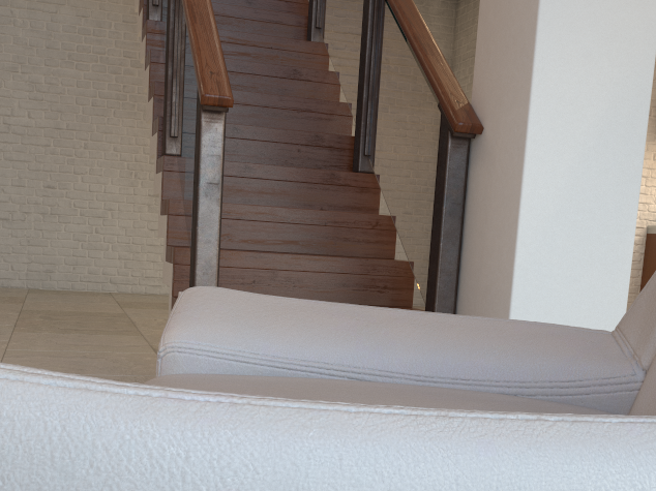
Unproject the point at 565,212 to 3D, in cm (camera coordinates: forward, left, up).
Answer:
(303, -79, 11)

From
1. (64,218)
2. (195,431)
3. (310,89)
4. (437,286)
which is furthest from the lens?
(64,218)

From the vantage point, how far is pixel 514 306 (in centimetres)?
298

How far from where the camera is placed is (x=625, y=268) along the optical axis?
3100 millimetres

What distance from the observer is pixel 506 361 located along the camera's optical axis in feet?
3.90

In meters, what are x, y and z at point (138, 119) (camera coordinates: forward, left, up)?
(8.37, 1.70, 1.11)

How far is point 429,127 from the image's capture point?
11.8ft

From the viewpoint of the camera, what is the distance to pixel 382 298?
12.3 feet

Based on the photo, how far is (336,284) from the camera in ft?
12.1

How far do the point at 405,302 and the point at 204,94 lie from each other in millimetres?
1282

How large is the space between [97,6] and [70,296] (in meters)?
2.56

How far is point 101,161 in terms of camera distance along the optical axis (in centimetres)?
828

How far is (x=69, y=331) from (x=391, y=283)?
2.21 meters

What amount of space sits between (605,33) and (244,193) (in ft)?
5.58

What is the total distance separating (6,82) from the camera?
8.05 m

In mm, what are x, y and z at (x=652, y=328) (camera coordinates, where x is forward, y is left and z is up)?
(1137, -411, -105)

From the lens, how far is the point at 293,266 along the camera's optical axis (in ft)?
11.9

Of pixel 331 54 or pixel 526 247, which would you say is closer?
pixel 526 247

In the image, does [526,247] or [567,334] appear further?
[526,247]

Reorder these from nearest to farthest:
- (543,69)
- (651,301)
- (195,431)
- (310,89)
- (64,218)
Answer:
(195,431), (651,301), (543,69), (310,89), (64,218)

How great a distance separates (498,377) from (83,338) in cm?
396

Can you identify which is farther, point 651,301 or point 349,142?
point 349,142

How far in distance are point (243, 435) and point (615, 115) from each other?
2869 millimetres
